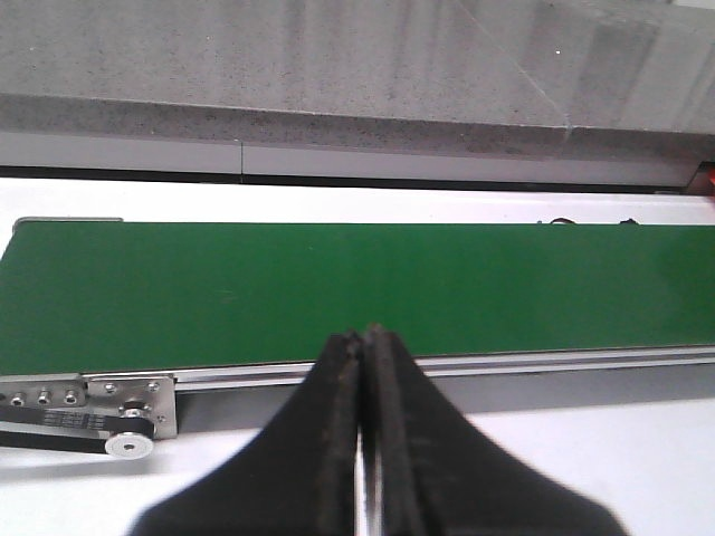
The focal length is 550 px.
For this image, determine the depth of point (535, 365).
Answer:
Close to 40.2 cm.
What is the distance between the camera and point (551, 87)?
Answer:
About 73.2 cm.
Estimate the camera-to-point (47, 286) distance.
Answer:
Point (47, 286) sits about 38.3 cm away.
